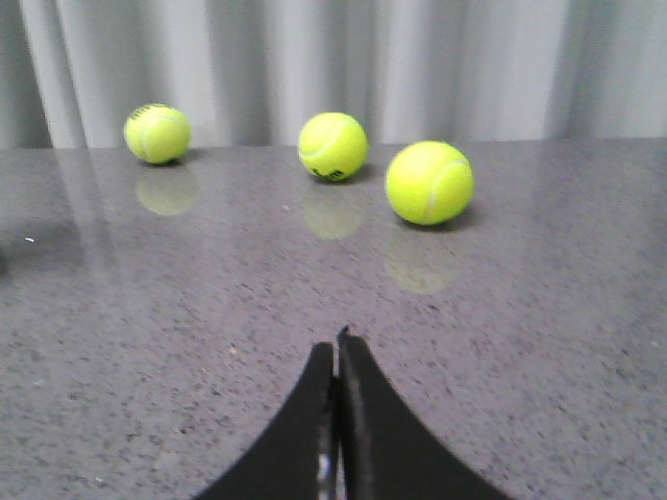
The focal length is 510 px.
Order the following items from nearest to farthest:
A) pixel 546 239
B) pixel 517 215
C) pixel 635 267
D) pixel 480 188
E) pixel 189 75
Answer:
pixel 635 267, pixel 546 239, pixel 517 215, pixel 480 188, pixel 189 75

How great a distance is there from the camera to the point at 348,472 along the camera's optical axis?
0.297 ft

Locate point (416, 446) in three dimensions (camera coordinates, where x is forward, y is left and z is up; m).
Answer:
(0.073, -0.012, -0.029)

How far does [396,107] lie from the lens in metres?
0.623

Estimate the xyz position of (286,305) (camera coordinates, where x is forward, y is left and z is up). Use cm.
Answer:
(31.5, 2.7, -4.2)

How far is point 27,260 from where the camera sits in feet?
1.249

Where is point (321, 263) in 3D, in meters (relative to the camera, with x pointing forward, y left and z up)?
(0.362, 0.006, -0.018)

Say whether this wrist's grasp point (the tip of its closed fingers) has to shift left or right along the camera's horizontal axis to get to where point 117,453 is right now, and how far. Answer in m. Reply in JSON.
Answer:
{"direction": "left", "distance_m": 0.093}

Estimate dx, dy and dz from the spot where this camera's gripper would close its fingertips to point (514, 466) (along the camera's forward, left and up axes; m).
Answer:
(0.090, -0.070, -0.059)

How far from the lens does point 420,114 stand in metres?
0.625

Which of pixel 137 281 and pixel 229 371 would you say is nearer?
pixel 229 371

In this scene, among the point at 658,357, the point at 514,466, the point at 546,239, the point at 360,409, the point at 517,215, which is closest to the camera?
the point at 360,409

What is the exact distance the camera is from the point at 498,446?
21.5 cm

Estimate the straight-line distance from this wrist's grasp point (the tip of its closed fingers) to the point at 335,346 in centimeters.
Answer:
15.9

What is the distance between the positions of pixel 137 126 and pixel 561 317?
0.454m

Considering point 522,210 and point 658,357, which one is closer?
point 658,357

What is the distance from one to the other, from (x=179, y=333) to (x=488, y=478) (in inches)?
6.99

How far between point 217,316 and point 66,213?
0.784 ft

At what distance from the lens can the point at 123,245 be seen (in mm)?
399

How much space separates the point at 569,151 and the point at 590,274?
29.1 cm

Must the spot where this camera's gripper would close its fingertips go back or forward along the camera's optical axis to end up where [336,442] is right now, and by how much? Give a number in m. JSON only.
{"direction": "back", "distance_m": 0.042}

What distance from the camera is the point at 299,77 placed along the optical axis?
61.9 centimetres

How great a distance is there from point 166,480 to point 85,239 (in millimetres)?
263

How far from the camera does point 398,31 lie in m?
0.582

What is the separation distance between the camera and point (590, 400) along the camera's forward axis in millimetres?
237

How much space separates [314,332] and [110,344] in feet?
0.371

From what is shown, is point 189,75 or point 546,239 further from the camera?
point 189,75
